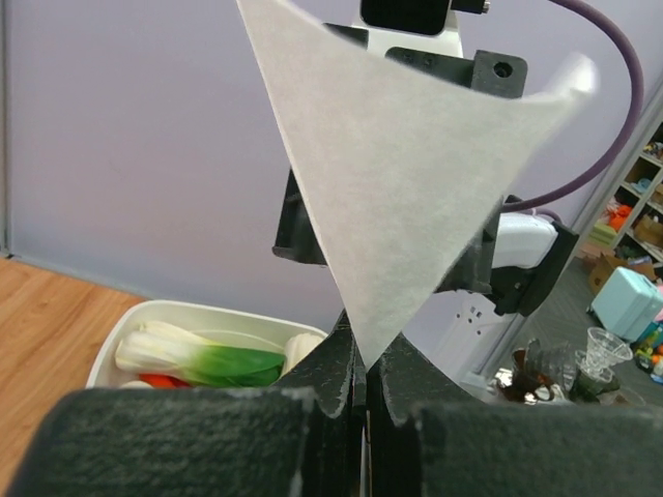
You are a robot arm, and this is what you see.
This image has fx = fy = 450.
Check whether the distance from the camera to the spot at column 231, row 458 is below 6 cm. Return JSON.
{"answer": true}
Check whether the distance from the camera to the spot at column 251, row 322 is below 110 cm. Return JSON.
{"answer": true}
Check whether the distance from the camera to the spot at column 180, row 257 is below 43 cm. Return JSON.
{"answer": false}
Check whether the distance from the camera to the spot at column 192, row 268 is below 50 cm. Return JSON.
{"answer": false}
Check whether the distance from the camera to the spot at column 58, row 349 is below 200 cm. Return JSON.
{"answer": true}
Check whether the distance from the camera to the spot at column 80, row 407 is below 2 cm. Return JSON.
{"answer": false}
